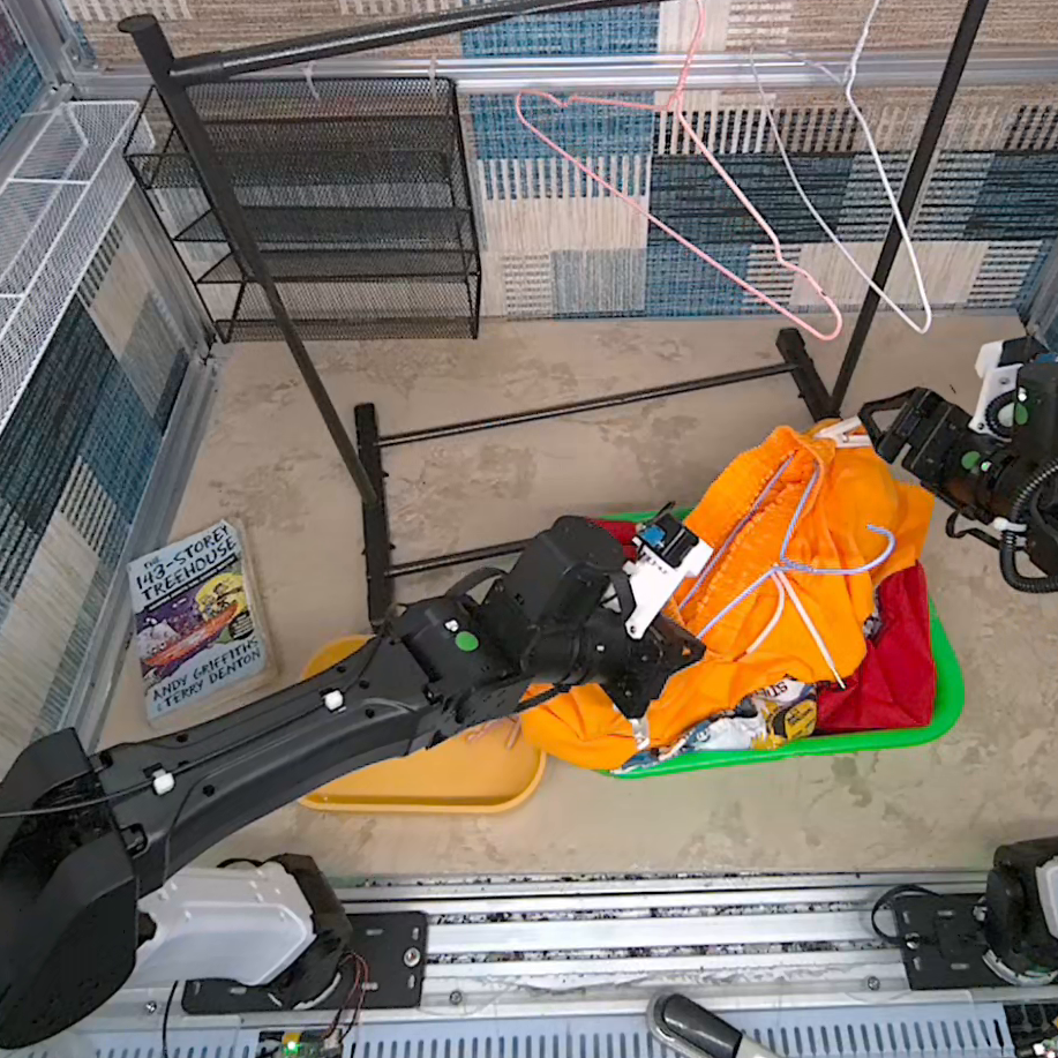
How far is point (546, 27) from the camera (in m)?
0.94
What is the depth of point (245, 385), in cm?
116.8
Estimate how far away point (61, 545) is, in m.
0.94
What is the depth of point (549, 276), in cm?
121.6
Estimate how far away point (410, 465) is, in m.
1.10
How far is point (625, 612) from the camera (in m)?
0.69
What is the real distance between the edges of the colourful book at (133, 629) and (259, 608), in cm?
14.0
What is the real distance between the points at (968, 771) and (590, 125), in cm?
80.1
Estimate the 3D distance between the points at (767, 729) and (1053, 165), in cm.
79.4
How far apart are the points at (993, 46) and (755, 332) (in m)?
0.45
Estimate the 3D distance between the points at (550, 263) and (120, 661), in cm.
70.1
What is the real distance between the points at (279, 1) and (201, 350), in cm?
53.7
